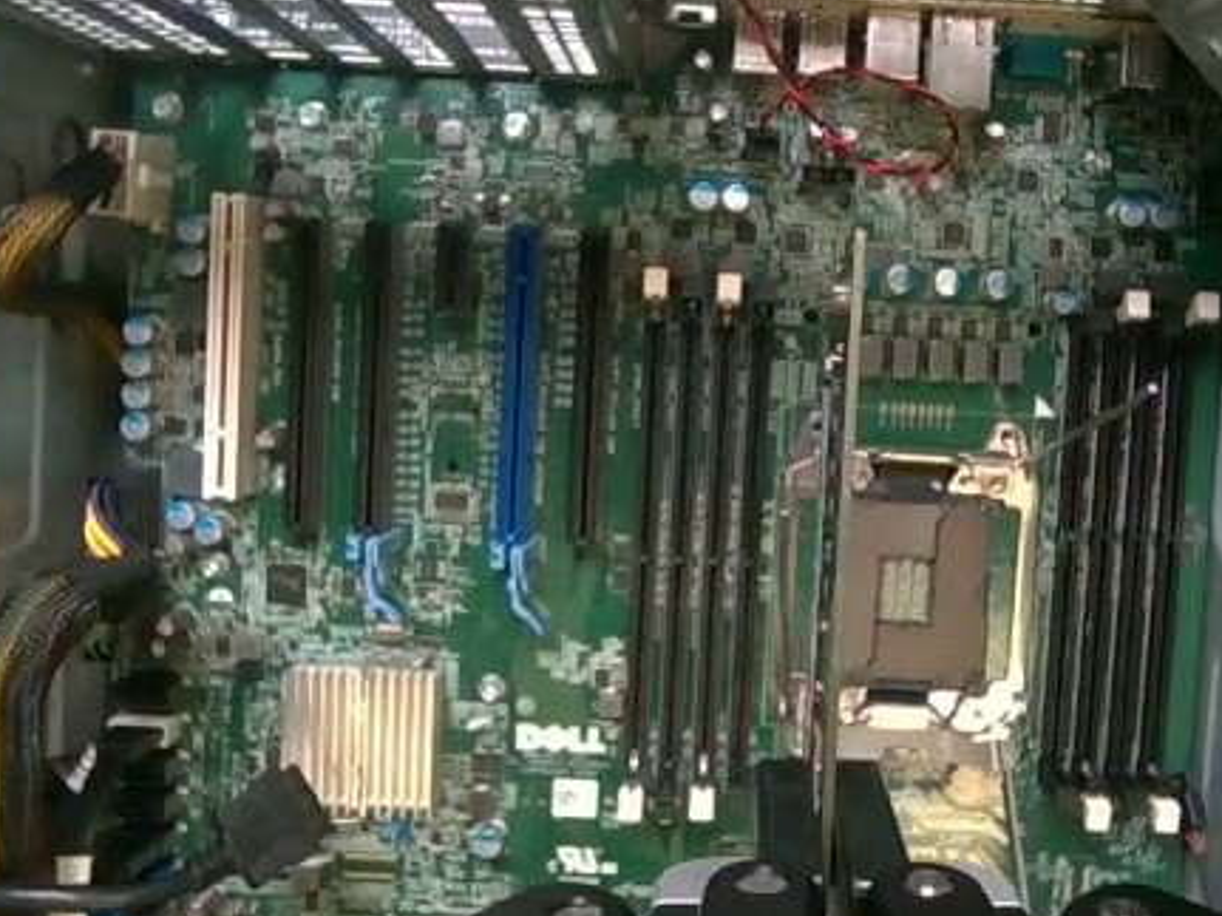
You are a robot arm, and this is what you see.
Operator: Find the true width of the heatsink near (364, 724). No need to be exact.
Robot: 4 cm
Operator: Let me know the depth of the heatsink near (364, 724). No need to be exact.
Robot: 32 cm
